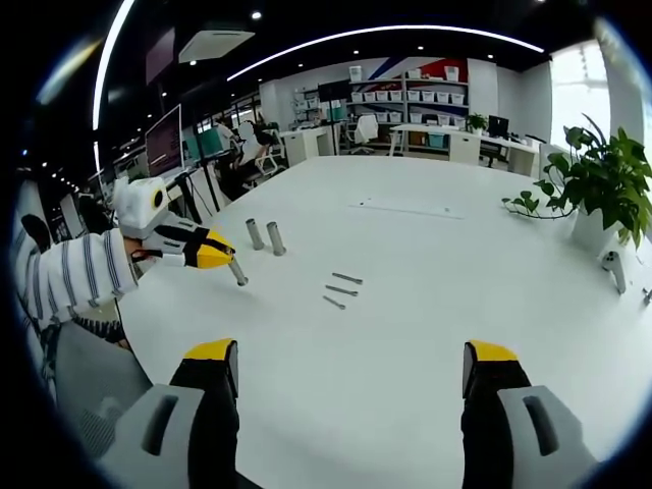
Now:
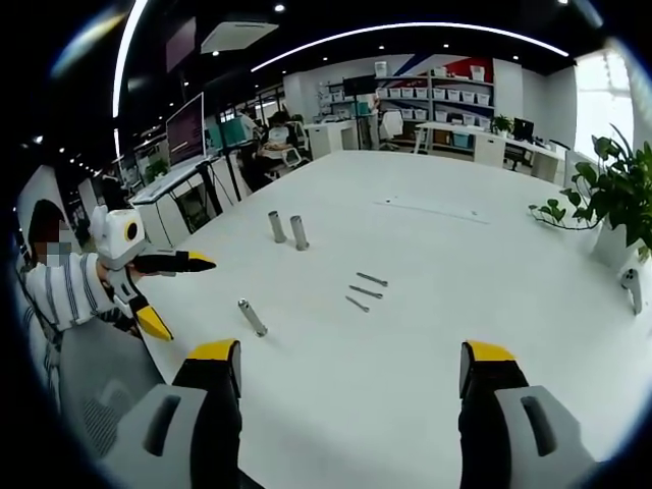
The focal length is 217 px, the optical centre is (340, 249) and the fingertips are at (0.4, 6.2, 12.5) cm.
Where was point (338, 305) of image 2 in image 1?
[315, 306]
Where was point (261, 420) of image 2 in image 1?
[256, 423]
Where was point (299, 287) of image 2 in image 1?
[277, 291]
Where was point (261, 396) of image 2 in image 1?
[254, 399]
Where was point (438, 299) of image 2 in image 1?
[413, 294]
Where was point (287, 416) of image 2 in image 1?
[279, 416]
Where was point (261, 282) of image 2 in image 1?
[240, 289]
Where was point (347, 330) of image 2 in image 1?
[325, 328]
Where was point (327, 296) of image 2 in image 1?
[305, 298]
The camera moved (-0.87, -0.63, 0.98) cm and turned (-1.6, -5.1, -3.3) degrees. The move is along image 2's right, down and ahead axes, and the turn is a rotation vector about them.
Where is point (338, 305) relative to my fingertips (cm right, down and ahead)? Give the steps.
In image 1: (315, 306)
Lens distortion: small
With the camera's turn undone = (315, 306) rotated by (1.6, 5.1, 3.3) degrees = (332, 298)
Disparity in y = 298 - 305 = -7 px, too small to triangulate
Estimated depth ≈ 28.9 cm
Right of the camera ≈ -0.2 cm
Down from the camera ≈ 7.6 cm
Offset = (right, down, depth) - fingertips = (-0.2, 7.6, 28.9) - (0.4, 6.2, 12.5) = (-0.6, 1.4, 16.4) cm
Would the fingertips close on that exact spot? no
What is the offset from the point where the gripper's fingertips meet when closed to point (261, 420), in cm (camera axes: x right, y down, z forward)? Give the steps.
In image 1: (256, 423)
Lens distortion: too large to triangulate
Estimated depth ≈ 16.5 cm
Right of the camera ≈ -8.4 cm
Down from the camera ≈ 18.2 cm
Offset = (right, down, depth) - fingertips = (-8.4, 18.2, 16.5) - (0.4, 6.2, 12.5) = (-8.8, 12.0, 4.0) cm
Would the fingertips close on that exact spot? no
